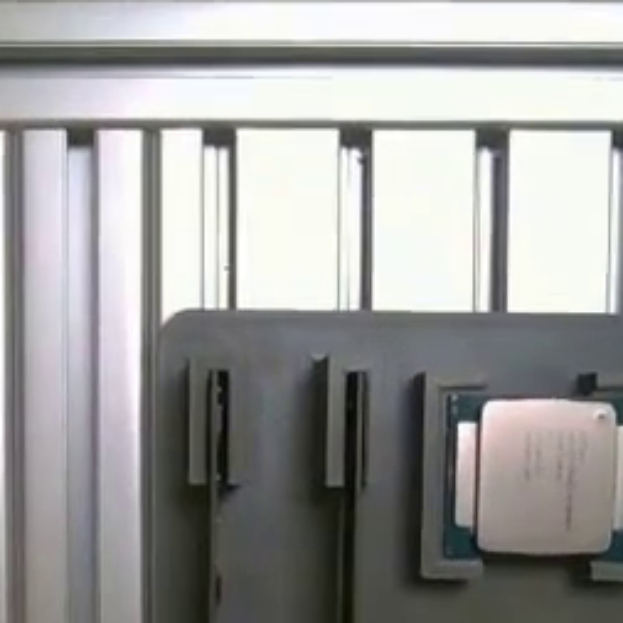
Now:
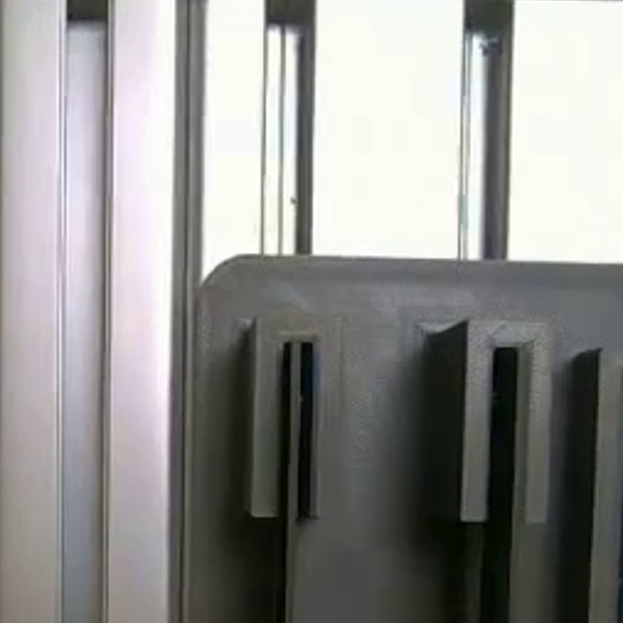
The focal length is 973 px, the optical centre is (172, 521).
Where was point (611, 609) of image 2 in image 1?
[437, 546]
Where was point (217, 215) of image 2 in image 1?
[171, 281]
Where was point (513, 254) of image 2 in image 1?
[374, 304]
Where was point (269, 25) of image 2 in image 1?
[207, 148]
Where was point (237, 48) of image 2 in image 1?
[183, 167]
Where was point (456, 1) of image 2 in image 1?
[333, 132]
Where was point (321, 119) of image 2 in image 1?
[241, 214]
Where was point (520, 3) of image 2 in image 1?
[377, 133]
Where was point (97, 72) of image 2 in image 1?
[88, 183]
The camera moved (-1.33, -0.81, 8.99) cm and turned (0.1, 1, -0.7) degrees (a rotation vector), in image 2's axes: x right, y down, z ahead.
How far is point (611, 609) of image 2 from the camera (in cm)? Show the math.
Match in image 1: (437, 546)
Lens distortion: small
With the camera's turn undone = (437, 546) rotated by (-0.1, -1, 0.7) degrees = (419, 551)
Disparity in x = 419 - 611 = -192 px
Pixels from centre = 419 - 172 = 247 px
Depth = (focal length * move right - pixels from centre * move ahead) / disparity = (973 * (-1.33) - 247 * 8.99) / (-192) = (-1294.09 - 2220.53) / (-192) = -3514.62 / (-192) = 18.3 cm
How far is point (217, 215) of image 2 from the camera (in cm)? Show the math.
Match in image 1: (171, 281)
Lens distortion: small
With the camera's turn undone = (171, 281) rotated by (-0.1, -1, 0.7) degrees = (157, 283)
Disparity in y = 283 - 215 = 68 px
Pixels from centre = 283 - 521 = -238 px
Depth = (focal length * move down - pixels from centre * move ahead) / disparity = (973 * (-0.81) - (-238) * 8.99) / 68 = (-788.13 - (-2139.62)) / 68 = 1351.49 / 68 = 19.9 cm
